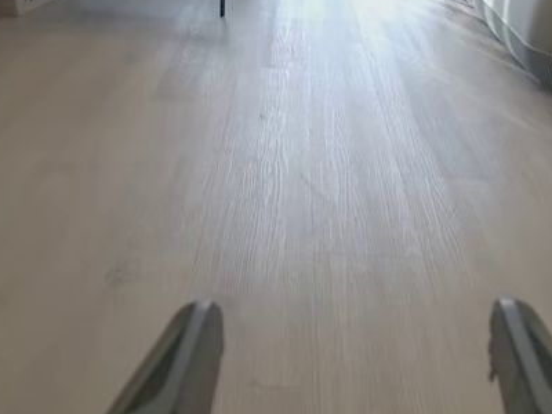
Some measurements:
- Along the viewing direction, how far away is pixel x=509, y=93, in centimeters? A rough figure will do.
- 173 cm
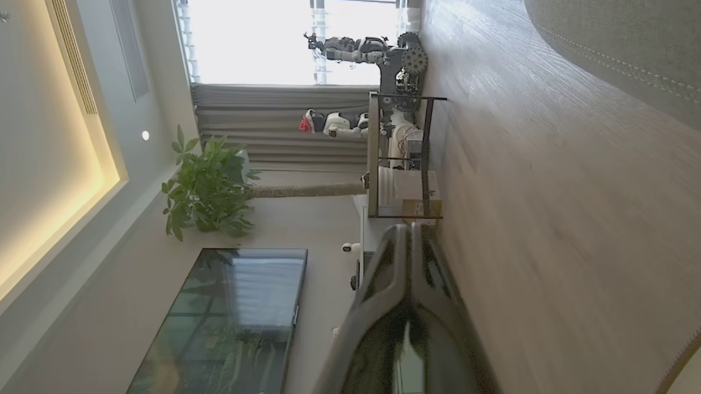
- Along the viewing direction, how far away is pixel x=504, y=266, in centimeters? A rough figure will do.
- 142 cm
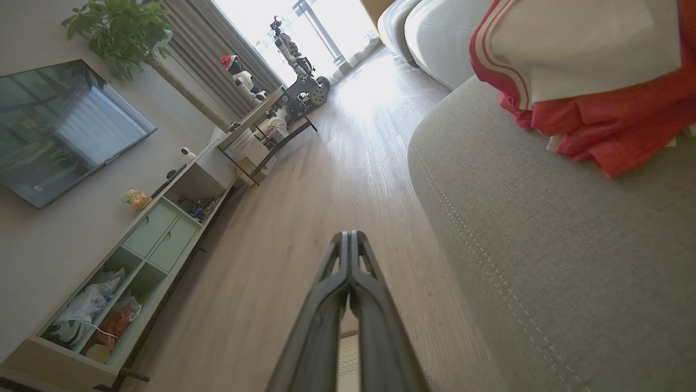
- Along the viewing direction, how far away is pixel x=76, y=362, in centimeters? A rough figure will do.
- 106 cm
